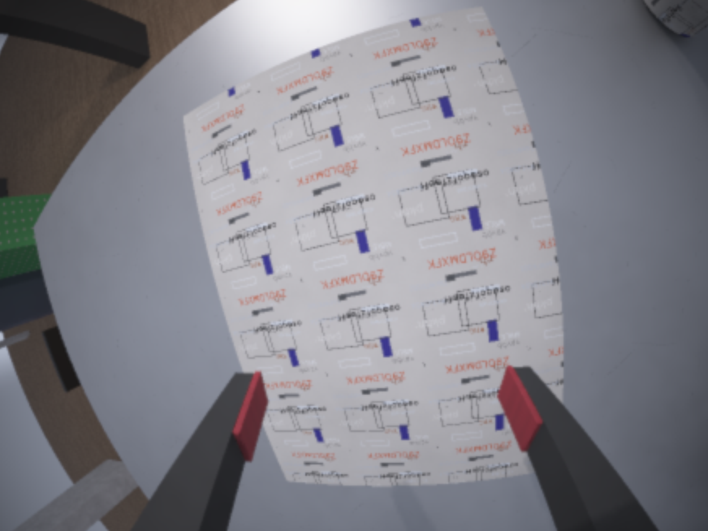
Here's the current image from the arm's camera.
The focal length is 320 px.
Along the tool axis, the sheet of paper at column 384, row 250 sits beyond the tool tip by 8 cm.
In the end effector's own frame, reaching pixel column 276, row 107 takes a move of 6 cm to the left, 11 cm up and 11 cm forward.
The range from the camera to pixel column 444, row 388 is 18 cm.
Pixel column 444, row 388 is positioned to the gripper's right.
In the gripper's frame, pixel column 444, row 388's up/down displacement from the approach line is 5 cm down.
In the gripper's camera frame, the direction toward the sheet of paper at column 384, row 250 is up.
